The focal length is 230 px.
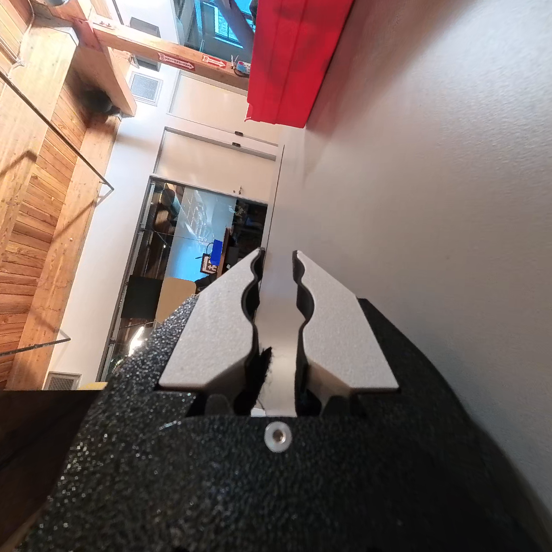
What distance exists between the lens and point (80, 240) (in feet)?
11.559

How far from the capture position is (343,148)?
0.211 metres

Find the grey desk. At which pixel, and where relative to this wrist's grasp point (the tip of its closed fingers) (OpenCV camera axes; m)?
(433, 209), offset (0.066, -0.013, -0.055)

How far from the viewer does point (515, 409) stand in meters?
0.059

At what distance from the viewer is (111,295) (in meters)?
3.609

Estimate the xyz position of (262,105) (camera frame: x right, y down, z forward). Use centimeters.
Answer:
(-2.1, -27.0, 36.6)

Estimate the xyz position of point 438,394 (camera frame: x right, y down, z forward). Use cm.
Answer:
(4.3, 3.1, 6.2)

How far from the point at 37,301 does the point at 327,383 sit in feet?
15.475

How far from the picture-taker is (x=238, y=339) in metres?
0.077

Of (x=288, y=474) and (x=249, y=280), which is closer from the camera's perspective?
(x=288, y=474)

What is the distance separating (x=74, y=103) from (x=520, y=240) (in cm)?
511.9

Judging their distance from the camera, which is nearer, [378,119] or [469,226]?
[469,226]

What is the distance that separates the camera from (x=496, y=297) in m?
0.068

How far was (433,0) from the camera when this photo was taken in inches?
4.83

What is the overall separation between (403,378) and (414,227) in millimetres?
71

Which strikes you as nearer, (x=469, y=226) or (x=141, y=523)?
(x=141, y=523)

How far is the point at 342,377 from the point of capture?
65 mm

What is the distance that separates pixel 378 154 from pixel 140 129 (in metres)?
5.190
